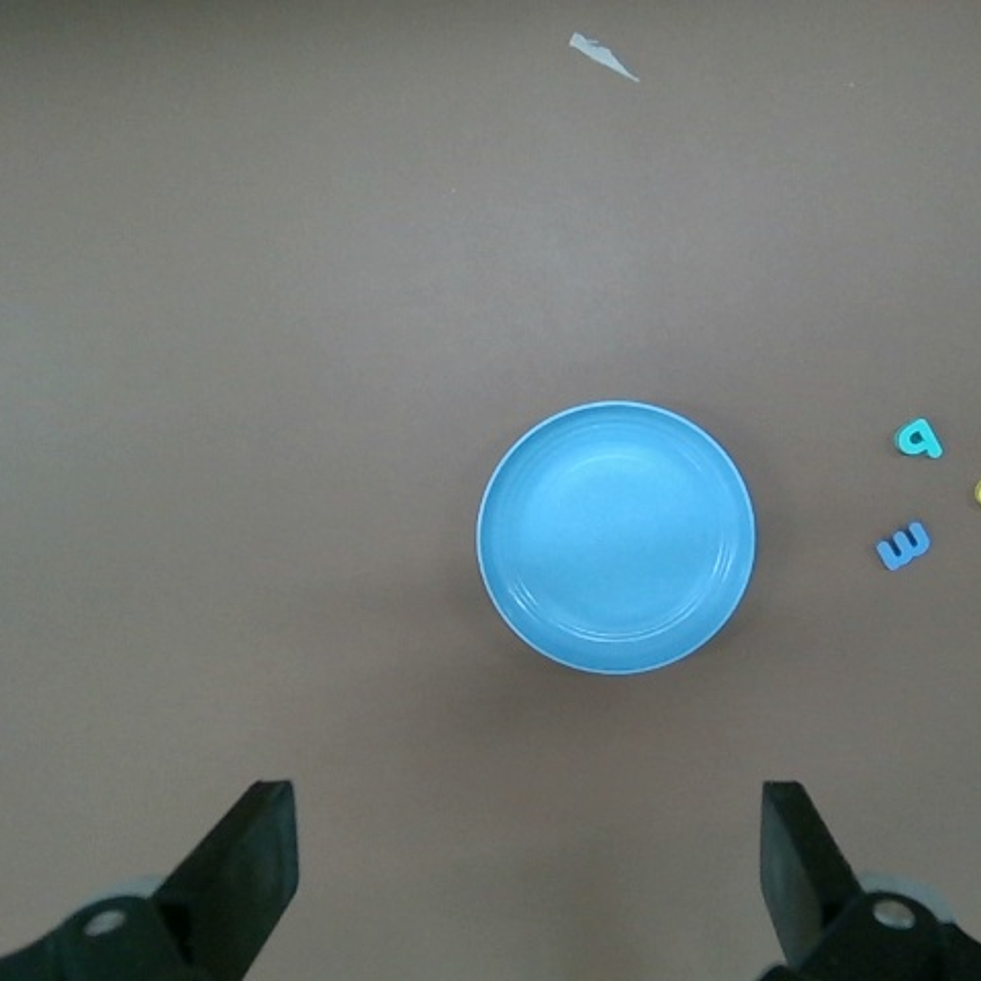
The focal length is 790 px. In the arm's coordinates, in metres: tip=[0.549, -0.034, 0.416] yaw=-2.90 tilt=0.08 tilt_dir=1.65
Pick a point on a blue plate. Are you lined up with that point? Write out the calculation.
Blue plate: pixel (616, 536)
Spot straight below the gripper: (574, 487)
Error right in the image ≈ 0.029 m
Error up in the image ≈ -0.037 m
Image right, in the arm's axes = (cos(yaw), sin(yaw)) = (cos(-2.90), sin(-2.90)) = (-0.971, -0.239)
Image up, in the arm's axes = (-sin(yaw), cos(yaw)) = (0.239, -0.971)
Move = error right * image right + error up * image up = 0.029 * (-0.971, -0.239) + (-0.037) * (0.239, -0.971) = (-0.037, 0.029) m
Goal = tip + move = (0.549, -0.034) + (-0.037, 0.029) = (0.512, -0.005) m
Distance to move = sqrt((-0.037)^2 + 0.029^2) = 0.047 m
Lined up (within 0.02 m)? 0.047 >= 0.02, so no
